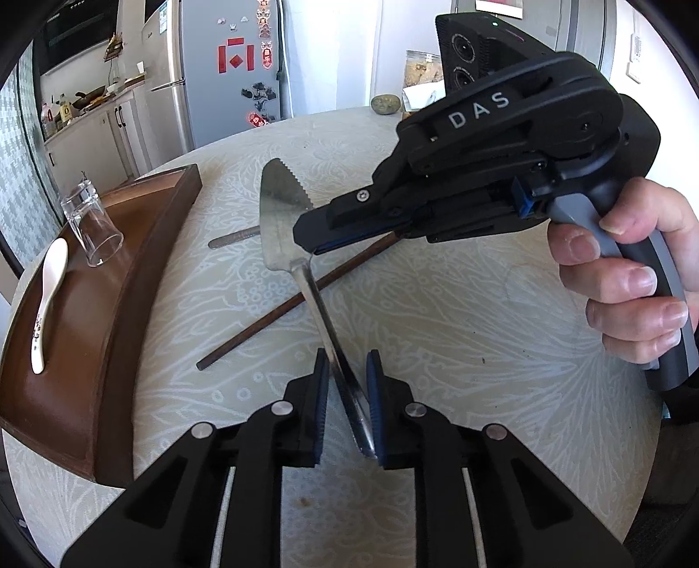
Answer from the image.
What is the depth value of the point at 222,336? Its depth is about 13.9 centimeters.
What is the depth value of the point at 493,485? Its depth is about 4.6 centimeters.
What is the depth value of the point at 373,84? Its depth is about 79.2 centimeters.
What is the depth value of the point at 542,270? Its depth is about 18.8 centimeters.
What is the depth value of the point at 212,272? Its depth is about 16.9 centimeters.
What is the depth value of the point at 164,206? Its depth is about 17.3 centimeters.
